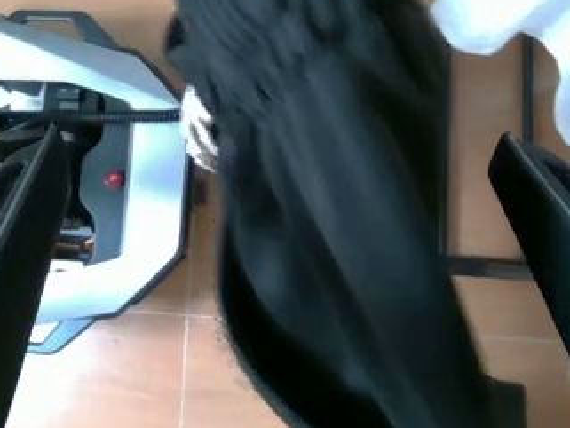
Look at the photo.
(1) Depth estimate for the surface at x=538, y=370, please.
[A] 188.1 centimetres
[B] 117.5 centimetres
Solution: [B] 117.5 centimetres
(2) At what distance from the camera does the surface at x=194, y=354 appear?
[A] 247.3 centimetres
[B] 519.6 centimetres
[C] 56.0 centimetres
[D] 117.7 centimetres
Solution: [D] 117.7 centimetres
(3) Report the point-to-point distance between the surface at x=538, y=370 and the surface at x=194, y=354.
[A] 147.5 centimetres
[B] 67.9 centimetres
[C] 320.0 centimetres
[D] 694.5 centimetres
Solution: [B] 67.9 centimetres
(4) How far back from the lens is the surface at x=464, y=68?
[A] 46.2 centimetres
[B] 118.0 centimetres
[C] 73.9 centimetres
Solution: [B] 118.0 centimetres
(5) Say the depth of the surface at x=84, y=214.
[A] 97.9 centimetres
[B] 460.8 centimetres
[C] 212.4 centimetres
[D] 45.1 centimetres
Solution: [A] 97.9 centimetres
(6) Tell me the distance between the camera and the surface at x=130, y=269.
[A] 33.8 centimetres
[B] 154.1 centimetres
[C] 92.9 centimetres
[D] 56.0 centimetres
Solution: [C] 92.9 centimetres
